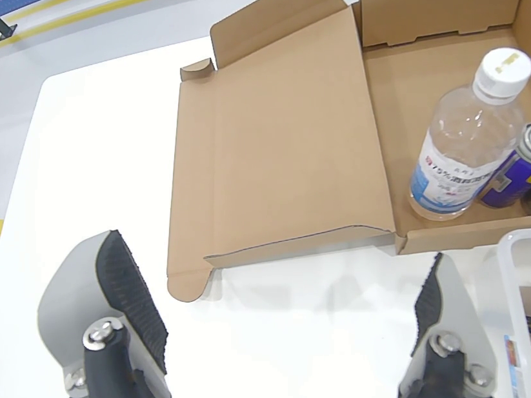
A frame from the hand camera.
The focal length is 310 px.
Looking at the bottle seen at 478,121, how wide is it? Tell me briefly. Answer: Something like 64 mm.
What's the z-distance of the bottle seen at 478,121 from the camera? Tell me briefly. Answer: 212 mm or so.
